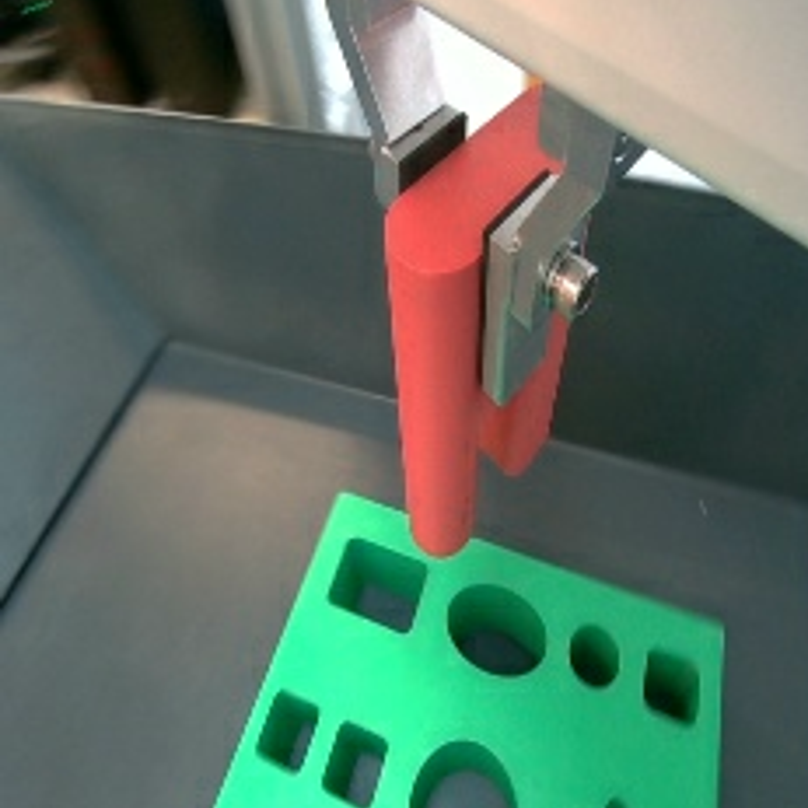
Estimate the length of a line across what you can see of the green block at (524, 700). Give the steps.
True size: about 23.7 cm
Endpoints: (263, 692), (717, 707)
Apparent size = sqrt((717 - 263)^2 + (707 - 692)^2) = 454 px
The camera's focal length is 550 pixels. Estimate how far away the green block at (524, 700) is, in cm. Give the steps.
Depth = focal length * true size / apparent size = 550 * 23.7 / 454 = 28.7 cm
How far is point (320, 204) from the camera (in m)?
0.369
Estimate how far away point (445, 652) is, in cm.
29.7
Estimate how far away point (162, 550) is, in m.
0.396
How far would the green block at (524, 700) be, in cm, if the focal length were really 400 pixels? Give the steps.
Depth = focal length * true size / apparent size = 400 * 23.7 / 454 = 20.9 cm
